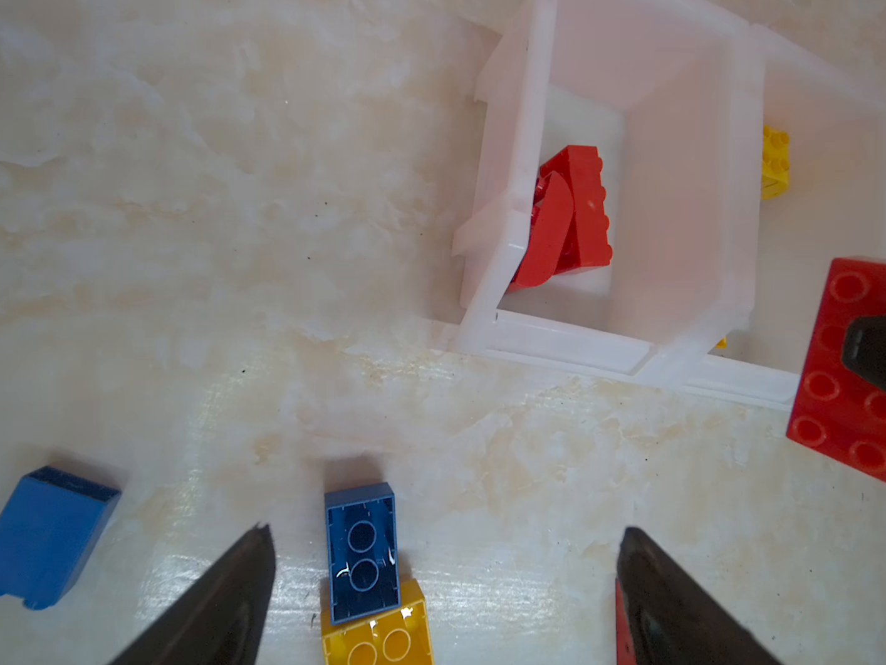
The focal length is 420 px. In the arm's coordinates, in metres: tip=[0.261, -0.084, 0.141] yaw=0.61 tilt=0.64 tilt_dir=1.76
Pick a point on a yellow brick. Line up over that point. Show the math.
Yellow brick: at (376, 648)
Spot straight below the gripper: (368, 441)
Offset right in the image ~ 0.003 m
Offset up in the image ~ -0.083 m
Image right, in the arm's axes = (cos(yaw), sin(yaw)) = (cos(0.61), sin(0.61)) = (0.820, 0.573)
Image up, in the arm's axes = (-sin(yaw), cos(yaw)) = (-0.573, 0.820)
Move = offset right * image right + offset up * image up = 0.003 * (0.820, 0.573) + (-0.083) * (-0.573, 0.820) = (0.050, -0.066) m
Goal = tip + move = (0.261, -0.084) + (0.050, -0.066) = (0.311, -0.150) m
Length of the move = sqrt(0.050**2 + (-0.066)**2) = 0.083 m
Lined up already (within 0.02 m)? 0.083 >= 0.02, so no
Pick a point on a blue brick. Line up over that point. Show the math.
Blue brick: at (38, 546)
Spot straight below the gripper: (368, 441)
Offset right in the image ~ -0.128 m
Offset up in the image ~ -0.026 m
Image right, in the arm's axes = (cos(yaw), sin(yaw)) = (cos(0.61), sin(0.61)) = (0.820, 0.573)
Image up, in the arm's axes = (-sin(yaw), cos(yaw)) = (-0.573, 0.820)
Move = offset right * image right + offset up * image up = -0.128 * (0.820, 0.573) + (-0.026) * (-0.573, 0.820) = (-0.090, -0.095) m
Goal = tip + move = (0.261, -0.084) + (-0.090, -0.095) = (0.171, -0.179) m
Length of the move = sqrt((-0.090)**2 + (-0.095)**2) = 0.131 m
Lined up already (within 0.02 m)? 0.131 >= 0.02, so no
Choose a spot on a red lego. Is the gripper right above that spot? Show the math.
Red lego: at (849, 420)
Spot straight below the gripper: (368, 441)
Offset right in the image ~ 0.141 m
Offset up in the image ~ 0.020 m
Image right, in the arm's axes = (cos(yaw), sin(yaw)) = (cos(0.61), sin(0.61)) = (0.820, 0.573)
Image up, in the arm's axes = (-sin(yaw), cos(yaw)) = (-0.573, 0.820)
Move = offset right * image right + offset up * image up = 0.141 * (0.820, 0.573) + 0.020 * (-0.573, 0.820) = (0.104, 0.097) m
Goal = tip + move = (0.261, -0.084) + (0.104, 0.097) = (0.365, 0.013) m
Length of the move = sqrt(0.104**2 + 0.097**2) = 0.142 m
Lined up (within 0.02 m)? 0.142 >= 0.02, so no
